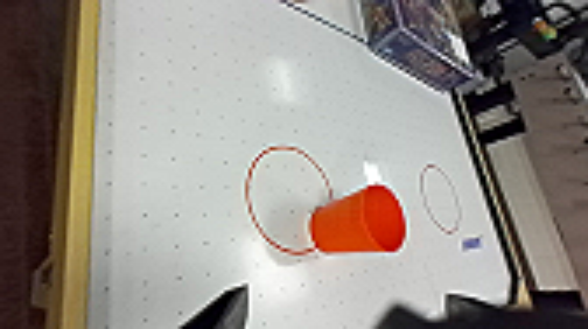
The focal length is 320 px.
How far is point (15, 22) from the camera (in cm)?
94.1
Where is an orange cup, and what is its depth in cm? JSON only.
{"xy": [358, 225], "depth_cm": 31.0}
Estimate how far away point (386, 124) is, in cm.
55.7
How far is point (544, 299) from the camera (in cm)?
165.1
